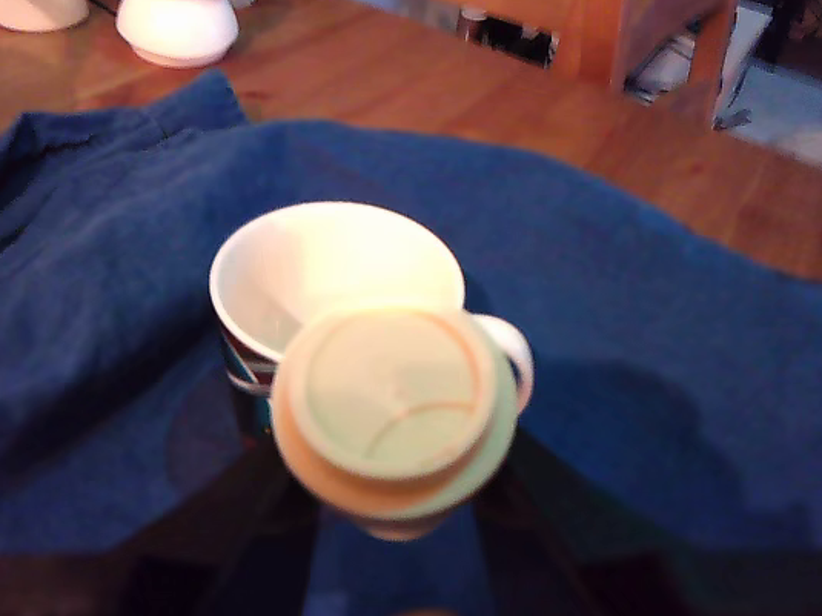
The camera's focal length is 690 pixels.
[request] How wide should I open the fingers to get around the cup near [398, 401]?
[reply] 3.3 cm
